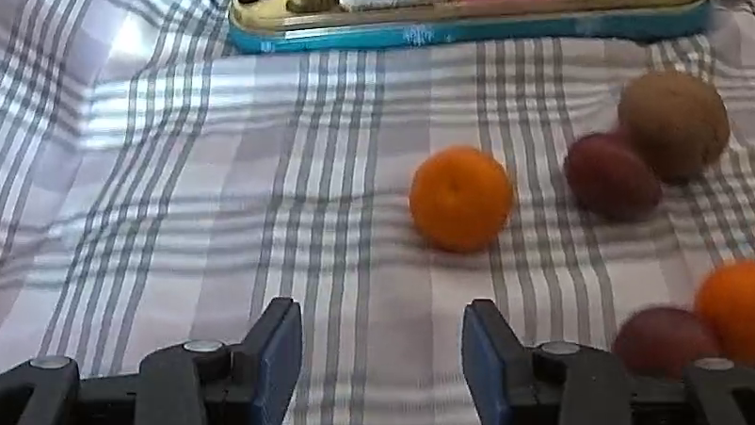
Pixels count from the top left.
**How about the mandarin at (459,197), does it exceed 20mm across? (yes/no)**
yes

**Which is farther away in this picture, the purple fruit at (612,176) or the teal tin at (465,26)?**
teal tin

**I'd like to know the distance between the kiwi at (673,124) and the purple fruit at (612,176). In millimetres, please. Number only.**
41

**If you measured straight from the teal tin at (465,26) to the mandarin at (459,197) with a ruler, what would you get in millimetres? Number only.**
144

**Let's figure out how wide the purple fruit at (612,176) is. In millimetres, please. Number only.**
46

